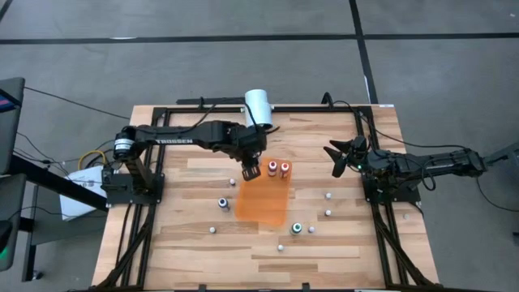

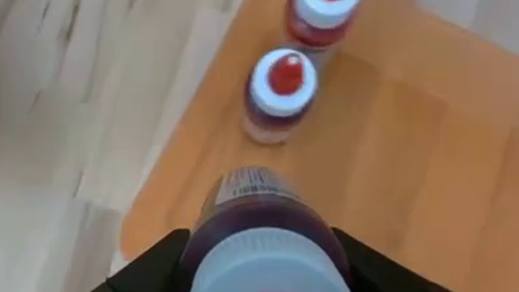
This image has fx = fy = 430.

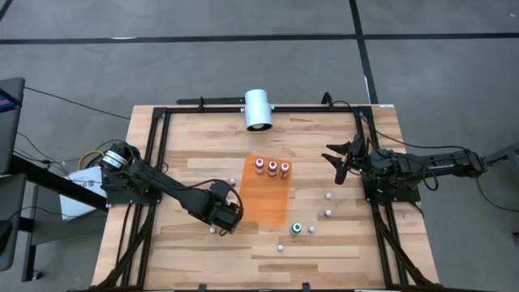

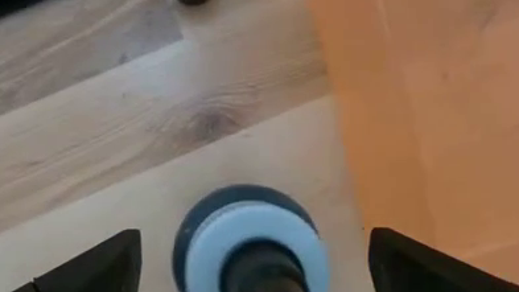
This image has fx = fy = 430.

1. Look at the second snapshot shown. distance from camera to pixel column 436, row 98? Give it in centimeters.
29.4
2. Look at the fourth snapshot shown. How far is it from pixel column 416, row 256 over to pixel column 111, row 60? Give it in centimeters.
13.6
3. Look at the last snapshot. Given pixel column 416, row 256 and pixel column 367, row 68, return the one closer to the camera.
pixel column 416, row 256
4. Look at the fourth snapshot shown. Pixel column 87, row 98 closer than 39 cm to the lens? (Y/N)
Y
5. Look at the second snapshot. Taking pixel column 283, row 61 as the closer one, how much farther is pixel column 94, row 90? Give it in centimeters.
10.0
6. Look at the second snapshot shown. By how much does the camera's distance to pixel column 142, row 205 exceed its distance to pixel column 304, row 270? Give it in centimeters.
21.1
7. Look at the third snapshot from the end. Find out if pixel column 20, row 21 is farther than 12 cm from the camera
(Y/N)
Y
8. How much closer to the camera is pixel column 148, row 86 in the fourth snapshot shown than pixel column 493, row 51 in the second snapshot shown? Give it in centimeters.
12.8
